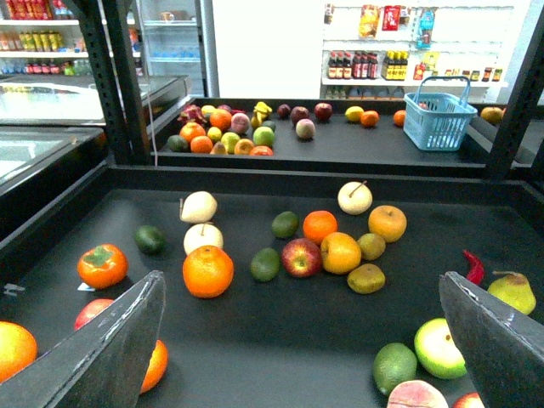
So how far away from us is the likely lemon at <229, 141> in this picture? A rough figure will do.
~145 cm.
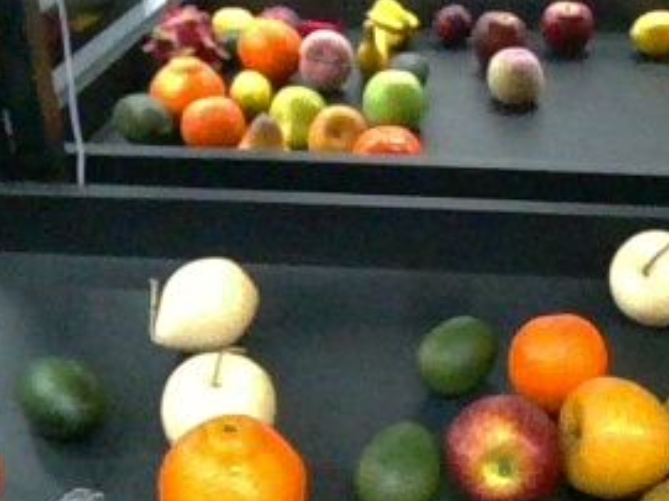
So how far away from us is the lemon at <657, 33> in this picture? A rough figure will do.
~199 cm.
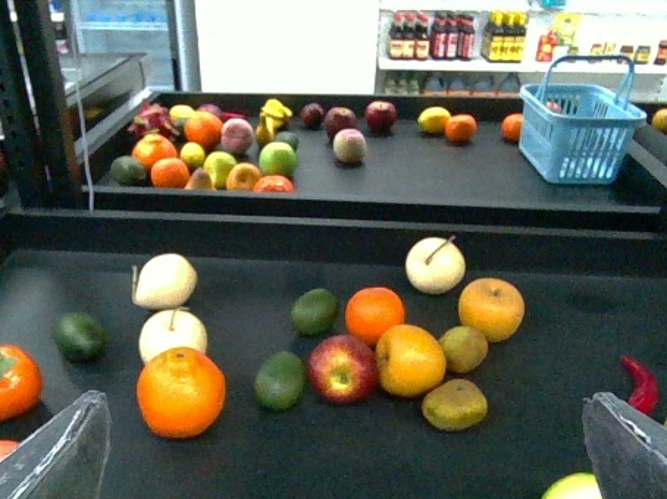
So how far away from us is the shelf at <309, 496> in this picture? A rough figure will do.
~58 cm.
